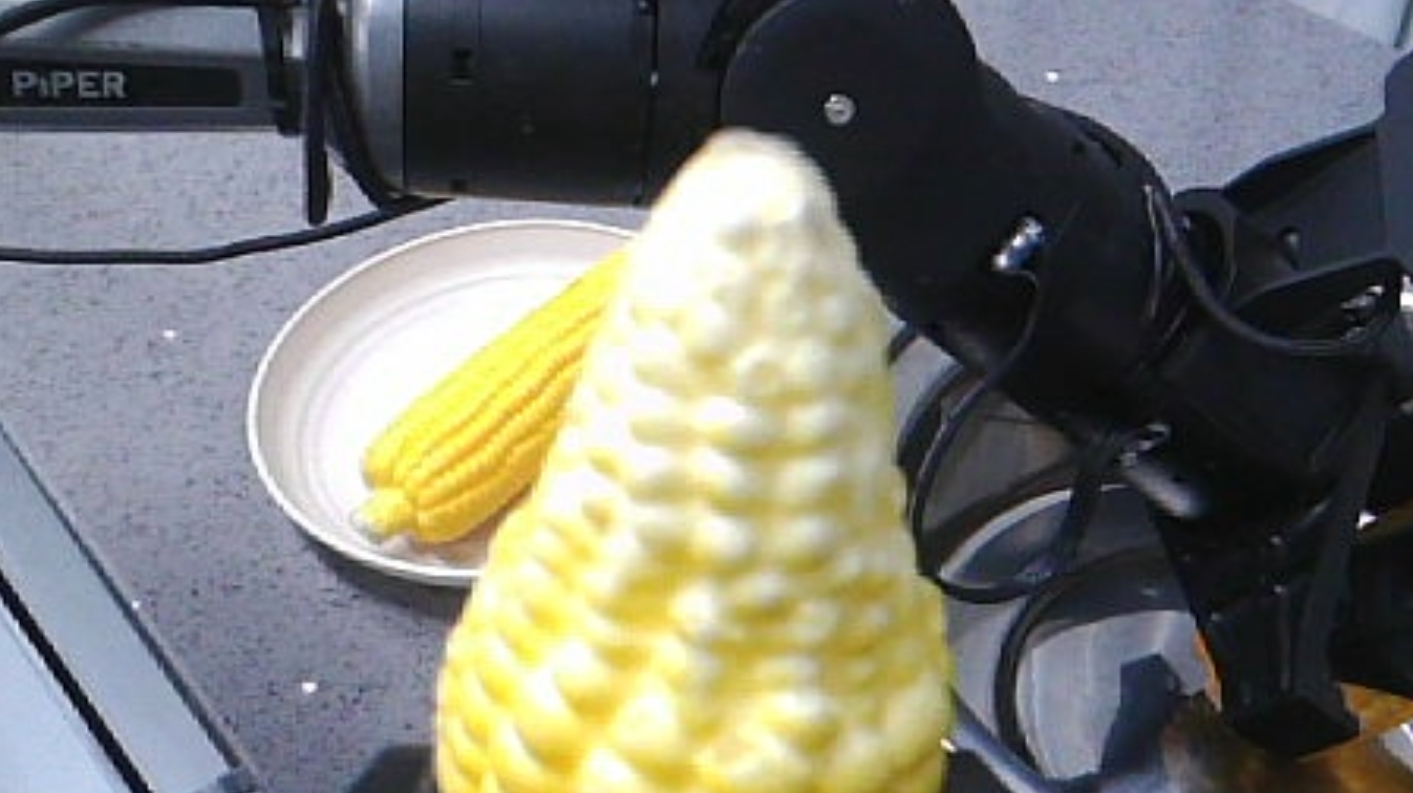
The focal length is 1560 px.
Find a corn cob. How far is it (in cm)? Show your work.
Position in the image: (697, 703)
Edges: (438, 695), (943, 733)
Apparent size = √((943 - 438)² + (733 - 695)²) = 506 px
Actual size ≈ 3.4 cm
Depth = focal length × actual size / apparent size = 1560 × 3.4 / 506 = 10.5 cm
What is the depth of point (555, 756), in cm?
9.8
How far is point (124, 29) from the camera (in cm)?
30.3
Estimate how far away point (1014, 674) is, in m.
0.47
